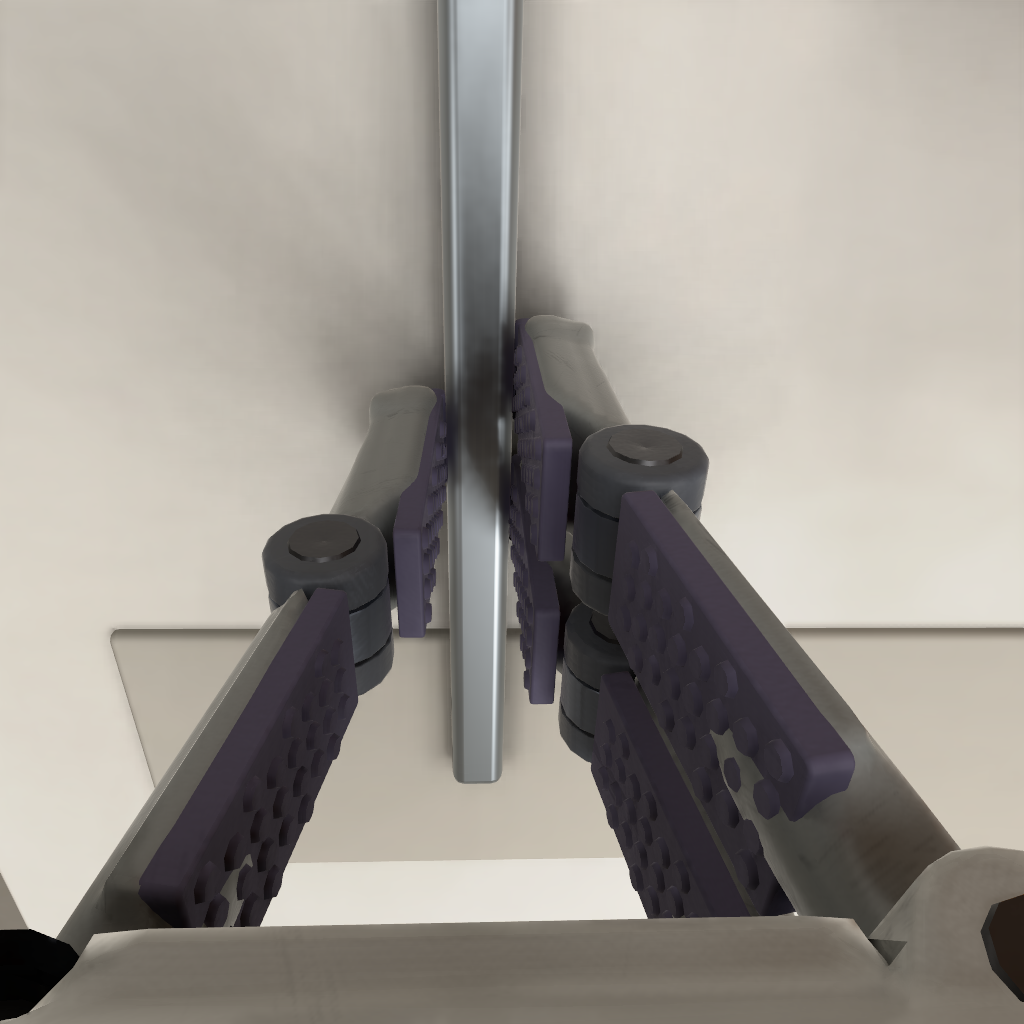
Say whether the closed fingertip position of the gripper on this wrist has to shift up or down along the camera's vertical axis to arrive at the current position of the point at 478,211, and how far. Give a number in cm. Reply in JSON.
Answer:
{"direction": "up", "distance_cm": 4.0}

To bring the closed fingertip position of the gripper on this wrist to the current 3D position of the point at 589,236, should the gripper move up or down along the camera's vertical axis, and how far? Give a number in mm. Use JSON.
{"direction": "up", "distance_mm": 41}

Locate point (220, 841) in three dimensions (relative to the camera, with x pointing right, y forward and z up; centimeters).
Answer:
(-2.3, 6.3, -2.7)

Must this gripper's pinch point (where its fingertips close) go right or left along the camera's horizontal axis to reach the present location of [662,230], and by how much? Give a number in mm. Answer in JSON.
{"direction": "right", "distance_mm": 31}

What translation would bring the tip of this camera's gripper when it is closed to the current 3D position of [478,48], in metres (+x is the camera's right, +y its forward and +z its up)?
(0.001, -0.022, 0.059)

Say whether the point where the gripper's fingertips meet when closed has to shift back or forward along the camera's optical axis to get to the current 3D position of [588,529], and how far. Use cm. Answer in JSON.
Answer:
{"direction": "back", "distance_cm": 3.9}

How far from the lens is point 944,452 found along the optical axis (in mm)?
156

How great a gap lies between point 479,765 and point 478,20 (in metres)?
0.148

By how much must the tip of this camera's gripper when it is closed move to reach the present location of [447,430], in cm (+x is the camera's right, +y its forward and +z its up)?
(-0.6, 0.9, 0.9)

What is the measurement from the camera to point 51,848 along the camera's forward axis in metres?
0.208

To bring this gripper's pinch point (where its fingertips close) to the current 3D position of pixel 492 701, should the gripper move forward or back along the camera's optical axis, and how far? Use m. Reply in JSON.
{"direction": "forward", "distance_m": 0.042}

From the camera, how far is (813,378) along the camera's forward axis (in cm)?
14.7

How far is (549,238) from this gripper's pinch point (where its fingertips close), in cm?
4.2

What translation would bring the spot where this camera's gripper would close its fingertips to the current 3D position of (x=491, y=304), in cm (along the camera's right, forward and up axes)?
(0.2, -0.4, 2.8)

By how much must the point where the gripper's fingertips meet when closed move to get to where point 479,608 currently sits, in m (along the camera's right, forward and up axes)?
(-0.001, 0.028, -0.025)

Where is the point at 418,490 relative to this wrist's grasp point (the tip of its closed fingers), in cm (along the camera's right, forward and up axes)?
(-0.8, -2.2, -0.3)

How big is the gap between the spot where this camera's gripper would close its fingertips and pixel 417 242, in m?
0.041

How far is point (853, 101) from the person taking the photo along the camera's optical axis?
0.123 metres
